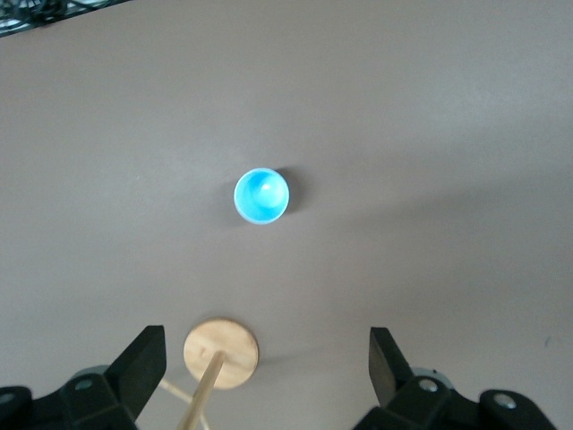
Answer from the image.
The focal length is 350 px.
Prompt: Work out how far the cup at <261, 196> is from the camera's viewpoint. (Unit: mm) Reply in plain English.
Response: 556 mm from the camera.

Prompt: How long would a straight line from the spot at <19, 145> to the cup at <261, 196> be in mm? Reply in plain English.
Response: Close to 420 mm.

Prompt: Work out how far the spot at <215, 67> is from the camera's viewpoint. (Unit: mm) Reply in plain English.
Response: Depth: 537 mm.

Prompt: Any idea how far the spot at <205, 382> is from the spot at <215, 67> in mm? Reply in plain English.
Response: They're about 486 mm apart.

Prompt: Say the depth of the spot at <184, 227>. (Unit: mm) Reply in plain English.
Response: About 583 mm.

